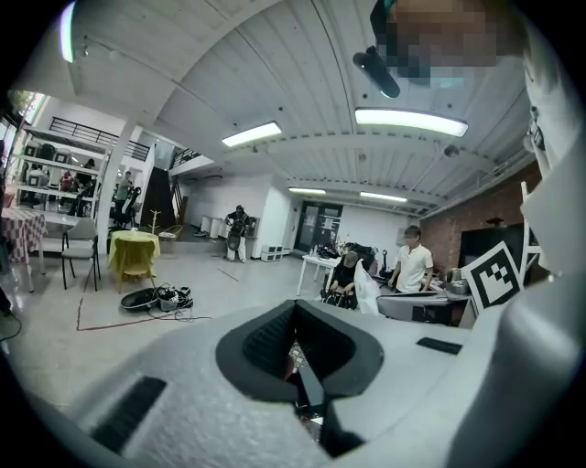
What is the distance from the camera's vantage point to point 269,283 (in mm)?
2762

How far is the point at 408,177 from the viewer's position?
2.588 m

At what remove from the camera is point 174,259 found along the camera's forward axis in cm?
251.1

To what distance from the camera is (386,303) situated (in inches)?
6.51

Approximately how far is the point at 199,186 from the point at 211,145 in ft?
12.510

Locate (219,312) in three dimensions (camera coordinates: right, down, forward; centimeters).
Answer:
(-91.9, 96.7, 146.1)

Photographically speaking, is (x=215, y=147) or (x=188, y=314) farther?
(x=215, y=147)

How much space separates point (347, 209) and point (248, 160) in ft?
12.757

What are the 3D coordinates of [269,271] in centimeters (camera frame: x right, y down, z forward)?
(-62.8, 98.7, 351.6)

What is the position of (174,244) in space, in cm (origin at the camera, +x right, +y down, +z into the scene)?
(-299.6, 25.8, 285.0)

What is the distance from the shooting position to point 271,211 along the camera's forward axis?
14.739 ft

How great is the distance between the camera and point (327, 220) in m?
5.115

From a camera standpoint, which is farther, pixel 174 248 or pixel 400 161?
pixel 174 248

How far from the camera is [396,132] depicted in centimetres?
154.9

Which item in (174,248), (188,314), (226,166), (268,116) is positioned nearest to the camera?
(188,314)

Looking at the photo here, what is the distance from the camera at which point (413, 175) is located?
2439 millimetres

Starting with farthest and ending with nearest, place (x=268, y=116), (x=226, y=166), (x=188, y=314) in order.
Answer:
(x=226, y=166), (x=268, y=116), (x=188, y=314)

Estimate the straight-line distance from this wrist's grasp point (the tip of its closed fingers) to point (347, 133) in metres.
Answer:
2.692

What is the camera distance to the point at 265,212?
430.6 cm

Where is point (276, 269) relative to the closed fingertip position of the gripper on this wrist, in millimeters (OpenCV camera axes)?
(-486, 948, 3758)

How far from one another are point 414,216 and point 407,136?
391.8 centimetres

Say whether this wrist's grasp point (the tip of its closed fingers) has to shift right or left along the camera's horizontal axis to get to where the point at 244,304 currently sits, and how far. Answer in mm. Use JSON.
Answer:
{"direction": "left", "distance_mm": 702}

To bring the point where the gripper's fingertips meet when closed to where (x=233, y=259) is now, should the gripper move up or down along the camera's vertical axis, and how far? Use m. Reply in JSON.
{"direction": "down", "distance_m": 0.631}

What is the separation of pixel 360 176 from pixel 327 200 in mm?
1832

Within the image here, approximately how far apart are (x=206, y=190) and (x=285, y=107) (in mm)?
5461

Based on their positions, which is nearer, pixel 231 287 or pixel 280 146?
pixel 231 287

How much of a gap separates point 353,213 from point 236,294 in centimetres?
474.4
